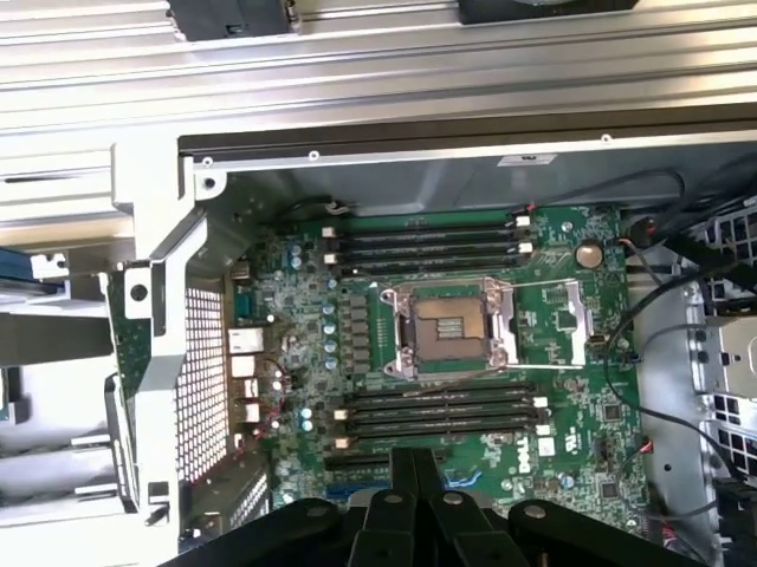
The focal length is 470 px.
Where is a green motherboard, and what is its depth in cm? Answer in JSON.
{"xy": [485, 312], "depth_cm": 36.3}
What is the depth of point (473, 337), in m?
0.36
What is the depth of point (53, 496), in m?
0.35
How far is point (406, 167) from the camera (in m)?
0.26
